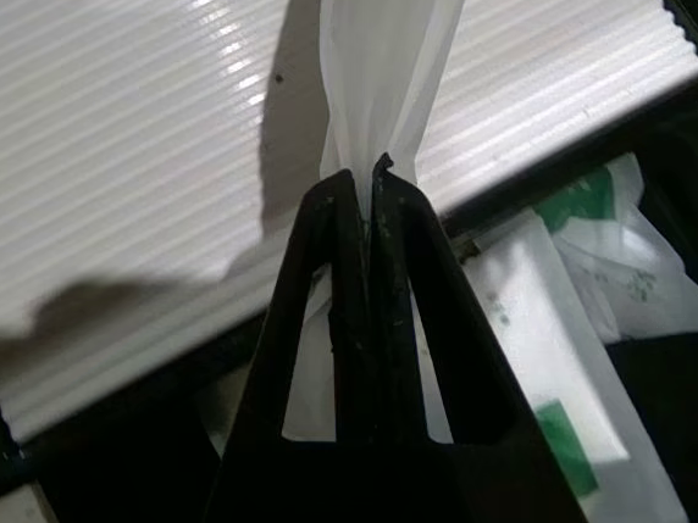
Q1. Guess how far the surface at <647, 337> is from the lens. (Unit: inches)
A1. 10.0 in

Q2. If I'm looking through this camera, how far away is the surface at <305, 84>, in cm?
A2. 20.7 cm

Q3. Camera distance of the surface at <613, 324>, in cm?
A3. 22.5 cm

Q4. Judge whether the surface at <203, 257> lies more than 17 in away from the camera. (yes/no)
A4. no

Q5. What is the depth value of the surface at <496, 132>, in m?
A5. 0.208 m

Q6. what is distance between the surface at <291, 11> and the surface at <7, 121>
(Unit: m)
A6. 0.080 m

